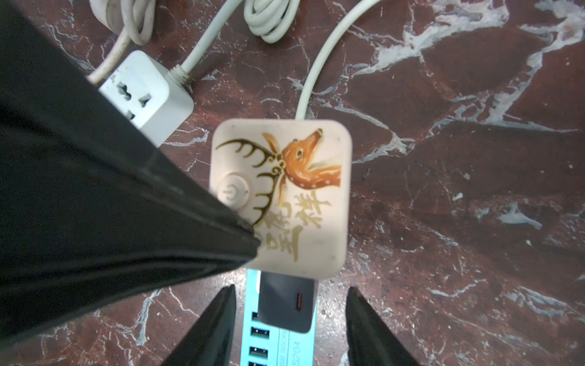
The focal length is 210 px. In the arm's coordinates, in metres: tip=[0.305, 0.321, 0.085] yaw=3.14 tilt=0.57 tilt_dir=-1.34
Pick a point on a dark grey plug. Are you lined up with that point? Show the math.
Dark grey plug: pixel (286, 303)
Going straight down, the gripper lands at: (290, 291)
Offset right in the image ≈ -0.003 m
Offset up in the image ≈ -0.006 m
Image right, in the arm's axes = (cos(yaw), sin(yaw)) = (cos(3.14), sin(3.14)) = (-1.000, 0.002)
Image up, in the arm's axes = (-sin(yaw), cos(yaw)) = (-0.002, -1.000)
Move = offset right * image right + offset up * image up = -0.003 * (-1.000, 0.002) + (-0.006) * (-0.002, -1.000) = (0.003, 0.006) m
Goal = tip + move = (0.305, 0.321) + (0.003, 0.006) = (0.308, 0.327) m
Distance to move = sqrt(0.003^2 + 0.006^2) = 0.007 m
Lined up (within 0.02 m)? 0.007 < 0.02, so yes
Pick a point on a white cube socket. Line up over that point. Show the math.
White cube socket: pixel (149, 94)
Going straight down, the gripper lands at: (290, 291)
Offset right in the image ≈ -0.115 m
Offset up in the image ≈ 0.117 m
Image right, in the arm's axes = (cos(yaw), sin(yaw)) = (cos(3.14), sin(3.14)) = (-1.000, 0.002)
Image up, in the arm's axes = (-sin(yaw), cos(yaw)) = (-0.002, -1.000)
Move = offset right * image right + offset up * image up = -0.115 * (-1.000, 0.002) + 0.117 * (-0.002, -1.000) = (0.115, -0.117) m
Goal = tip + move = (0.305, 0.321) + (0.115, -0.117) = (0.420, 0.204) m
Distance to move = sqrt(0.115^2 + (-0.117)^2) = 0.164 m
Lined up before the move (within 0.02 m)? 0.164 >= 0.02, so no
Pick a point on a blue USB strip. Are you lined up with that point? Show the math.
Blue USB strip: pixel (274, 346)
Going straight down, the gripper lands at: (290, 291)
Offset right in the image ≈ -0.016 m
Offset up in the image ≈ -0.049 m
Image right, in the arm's axes = (cos(yaw), sin(yaw)) = (cos(3.14), sin(3.14)) = (-1.000, 0.002)
Image up, in the arm's axes = (-sin(yaw), cos(yaw)) = (-0.002, -1.000)
Move = offset right * image right + offset up * image up = -0.016 * (-1.000, 0.002) + (-0.049) * (-0.002, -1.000) = (0.016, 0.049) m
Goal = tip + move = (0.305, 0.321) + (0.016, 0.049) = (0.321, 0.370) m
Distance to move = sqrt(0.016^2 + 0.049^2) = 0.052 m
Lined up (within 0.02 m)? 0.052 >= 0.02, so no
